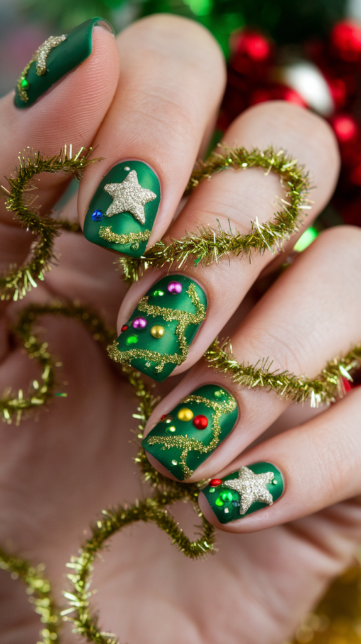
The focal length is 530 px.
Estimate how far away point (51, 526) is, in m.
0.156
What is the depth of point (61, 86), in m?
0.103
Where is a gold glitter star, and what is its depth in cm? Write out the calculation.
Pixel: (129, 197)
Opposite edges: (104, 188), (153, 200)
Span in pixels = √((153 − 104)² + (200 − 188)²) = 50 px
Physical span ≈ 1.0 cm
Distance from the camera = focal length × physical span / span in pixels = 530 × 1.0 / 50 = 10.6 cm
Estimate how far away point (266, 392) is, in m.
0.120
